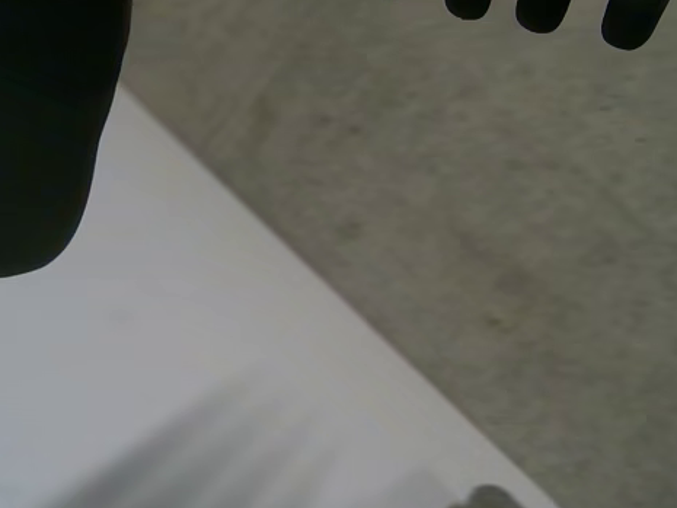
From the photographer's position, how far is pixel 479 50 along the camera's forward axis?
63.6 centimetres

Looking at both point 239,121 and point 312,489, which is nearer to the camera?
point 312,489

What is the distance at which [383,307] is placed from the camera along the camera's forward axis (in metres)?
0.708

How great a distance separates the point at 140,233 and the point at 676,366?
0.567m

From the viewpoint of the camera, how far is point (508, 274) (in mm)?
656

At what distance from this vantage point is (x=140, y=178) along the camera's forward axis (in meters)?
0.589

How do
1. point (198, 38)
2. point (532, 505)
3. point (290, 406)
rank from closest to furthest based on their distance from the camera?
1. point (290, 406)
2. point (532, 505)
3. point (198, 38)

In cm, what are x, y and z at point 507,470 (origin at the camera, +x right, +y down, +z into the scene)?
(19.0, 24.3, 64.8)

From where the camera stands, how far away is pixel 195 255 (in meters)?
0.541

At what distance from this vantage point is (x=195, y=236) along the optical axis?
22.53 inches

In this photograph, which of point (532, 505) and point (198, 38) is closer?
point (532, 505)

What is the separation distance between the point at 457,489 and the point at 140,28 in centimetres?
68.4

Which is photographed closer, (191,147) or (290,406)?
(290,406)

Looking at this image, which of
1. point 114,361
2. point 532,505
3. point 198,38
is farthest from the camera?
point 198,38

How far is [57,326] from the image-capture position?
1.151 ft

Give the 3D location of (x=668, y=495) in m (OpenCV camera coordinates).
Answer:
(0.366, 0.268, 0.630)

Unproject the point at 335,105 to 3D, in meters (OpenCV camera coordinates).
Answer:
(-0.003, -0.182, 0.696)

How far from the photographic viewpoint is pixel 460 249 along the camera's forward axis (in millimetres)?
670

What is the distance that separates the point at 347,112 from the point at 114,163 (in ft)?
0.900

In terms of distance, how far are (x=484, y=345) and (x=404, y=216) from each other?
179 millimetres

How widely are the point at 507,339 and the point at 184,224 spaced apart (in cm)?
38.3

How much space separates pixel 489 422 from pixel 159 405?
448mm

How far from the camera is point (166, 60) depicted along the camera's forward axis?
76.0 centimetres
